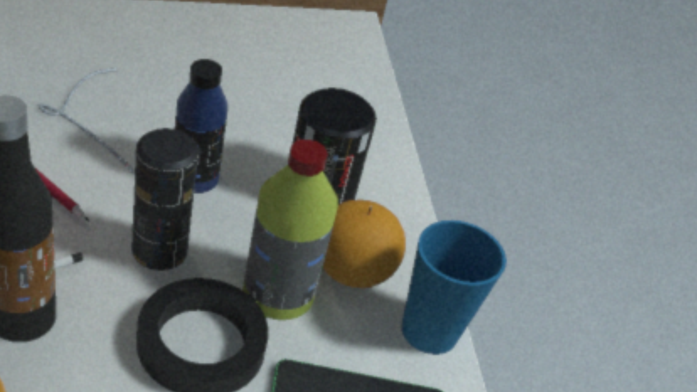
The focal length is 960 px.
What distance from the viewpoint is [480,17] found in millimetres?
2914

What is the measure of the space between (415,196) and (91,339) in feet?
1.244

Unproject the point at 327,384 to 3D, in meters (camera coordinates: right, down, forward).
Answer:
(-0.017, 0.159, 0.813)

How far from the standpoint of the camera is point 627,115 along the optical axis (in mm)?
2680

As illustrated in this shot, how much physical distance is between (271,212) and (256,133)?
0.276 meters

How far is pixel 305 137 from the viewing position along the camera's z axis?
0.914 m

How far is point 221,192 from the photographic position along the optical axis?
38.18 inches

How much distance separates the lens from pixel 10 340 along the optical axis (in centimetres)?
78.7

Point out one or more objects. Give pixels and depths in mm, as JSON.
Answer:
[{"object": "bottle", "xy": [204, 120], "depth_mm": 898}, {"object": "can", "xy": [164, 197], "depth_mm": 810}]

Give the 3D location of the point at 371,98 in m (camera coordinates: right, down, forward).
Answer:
(0.025, -0.112, 1.130)

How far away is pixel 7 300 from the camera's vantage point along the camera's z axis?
0.751 meters

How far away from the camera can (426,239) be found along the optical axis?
83.7 cm

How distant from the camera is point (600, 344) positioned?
2.063 m

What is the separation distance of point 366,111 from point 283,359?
253 millimetres

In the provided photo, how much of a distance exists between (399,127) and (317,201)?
0.337 metres
